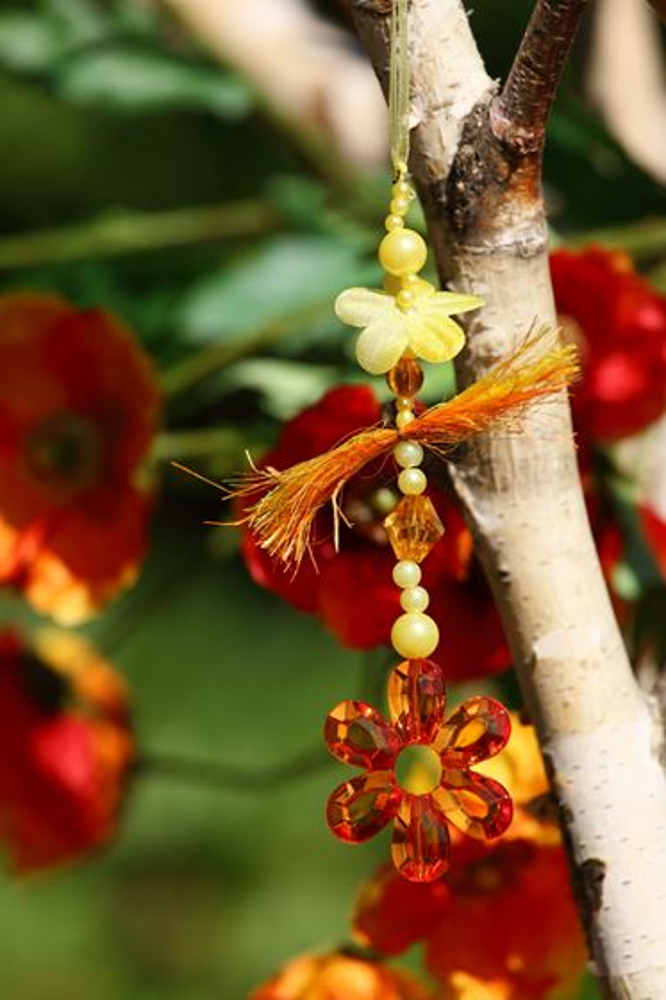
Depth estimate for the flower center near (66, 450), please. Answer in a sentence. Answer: Seen from the camera, the flower center near (66, 450) lies at a depth of 61 centimeters.
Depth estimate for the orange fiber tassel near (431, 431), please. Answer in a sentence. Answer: Seen from the camera, the orange fiber tassel near (431, 431) lies at a depth of 41 centimeters.
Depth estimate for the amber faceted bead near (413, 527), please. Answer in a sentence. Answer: Seen from the camera, the amber faceted bead near (413, 527) lies at a depth of 41 centimeters.
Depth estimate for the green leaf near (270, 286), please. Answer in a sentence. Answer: Seen from the camera, the green leaf near (270, 286) lies at a depth of 68 centimeters.
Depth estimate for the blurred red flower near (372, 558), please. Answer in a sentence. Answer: Seen from the camera, the blurred red flower near (372, 558) lies at a depth of 48 centimeters.
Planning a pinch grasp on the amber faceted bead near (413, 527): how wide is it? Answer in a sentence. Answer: The amber faceted bead near (413, 527) measures 1 centimeter across.
